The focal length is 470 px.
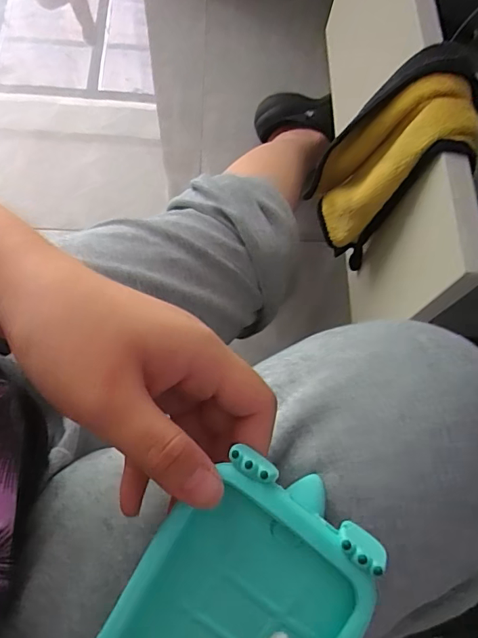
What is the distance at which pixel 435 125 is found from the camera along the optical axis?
13.15 inches

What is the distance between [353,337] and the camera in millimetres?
255

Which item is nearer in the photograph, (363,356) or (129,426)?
(129,426)

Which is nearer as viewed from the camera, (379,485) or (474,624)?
(379,485)

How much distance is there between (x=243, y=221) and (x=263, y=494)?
33.4 centimetres

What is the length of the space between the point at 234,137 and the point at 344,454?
0.79m

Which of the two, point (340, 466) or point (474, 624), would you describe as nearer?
point (340, 466)

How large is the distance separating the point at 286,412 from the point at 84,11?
1591mm

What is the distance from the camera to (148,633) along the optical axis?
188 mm

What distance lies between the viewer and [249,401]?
182mm

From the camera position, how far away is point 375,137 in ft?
1.27

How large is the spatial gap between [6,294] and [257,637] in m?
0.16

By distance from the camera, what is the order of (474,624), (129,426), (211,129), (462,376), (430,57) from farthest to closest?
(211,129) → (474,624) → (430,57) → (462,376) → (129,426)

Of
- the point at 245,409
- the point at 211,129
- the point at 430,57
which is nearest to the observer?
the point at 245,409

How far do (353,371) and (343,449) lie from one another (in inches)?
1.57

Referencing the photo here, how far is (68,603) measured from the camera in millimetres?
212

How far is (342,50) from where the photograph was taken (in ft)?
3.21

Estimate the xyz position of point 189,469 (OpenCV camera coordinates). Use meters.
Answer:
(-0.017, 0.053, 0.164)

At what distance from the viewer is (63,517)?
0.808 feet

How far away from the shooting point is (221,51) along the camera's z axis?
0.97 meters

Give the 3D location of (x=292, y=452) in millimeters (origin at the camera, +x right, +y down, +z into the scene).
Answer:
(25, 61, 216)

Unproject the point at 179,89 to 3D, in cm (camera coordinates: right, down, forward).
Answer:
(-12.2, -46.7, 93.7)

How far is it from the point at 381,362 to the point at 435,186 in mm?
180
